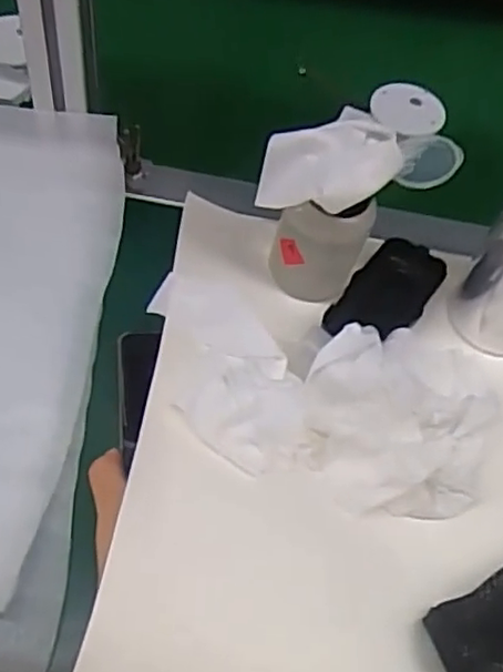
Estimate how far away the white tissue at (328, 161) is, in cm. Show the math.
Edges: (254, 205), (402, 152)
Actual size: about 9.6 cm
Size in the image = sqrt((402 - 254)^2 + (205 - 152)^2) = 157 px
Focal length: about 700 px
Depth = focal length * actual size / size in the image = 700 * 9.6 / 157 = 42.8 cm
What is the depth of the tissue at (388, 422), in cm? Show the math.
Edges: (399, 330), (399, 517)
Actual size: about 12.0 cm
Size in the image = 517 - 330 = 187 px
Depth = focal length * actual size / size in the image = 700 * 12.0 / 187 = 44.9 cm
